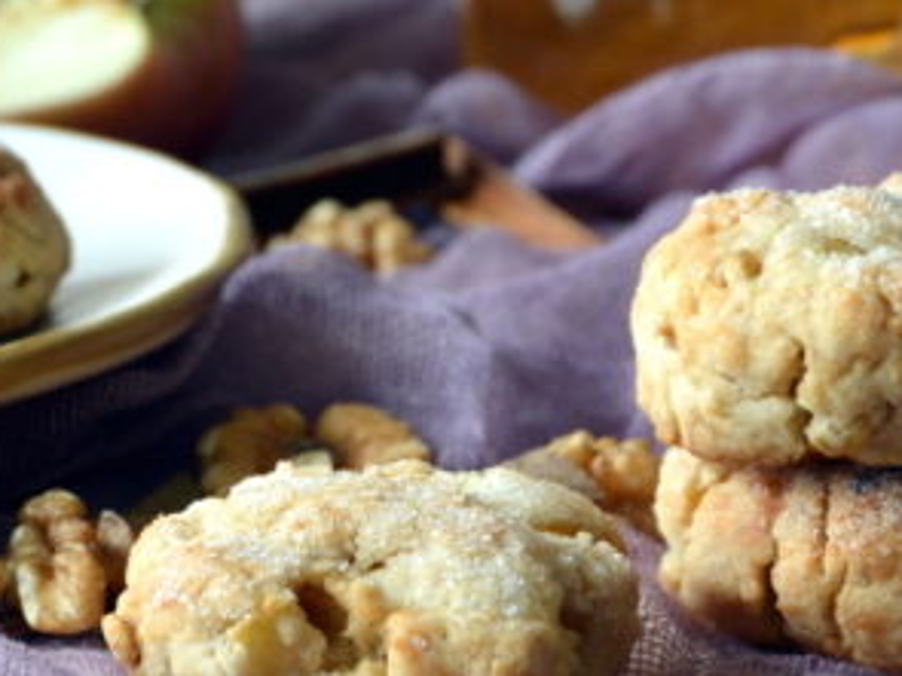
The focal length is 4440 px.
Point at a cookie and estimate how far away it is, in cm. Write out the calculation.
Location: (380, 604)
Edge pixels: (117, 604), (637, 598)
Size in the image = √((637 − 117)² + (604 − 598)²) = 520 px
Real size ≈ 5.0 cm
Depth = focal length × real size ÷ size in the image = 4440 × 5.0 ÷ 520 = 42.7 cm
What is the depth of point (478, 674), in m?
0.420
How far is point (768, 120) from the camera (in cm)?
64.3
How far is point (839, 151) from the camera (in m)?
0.628
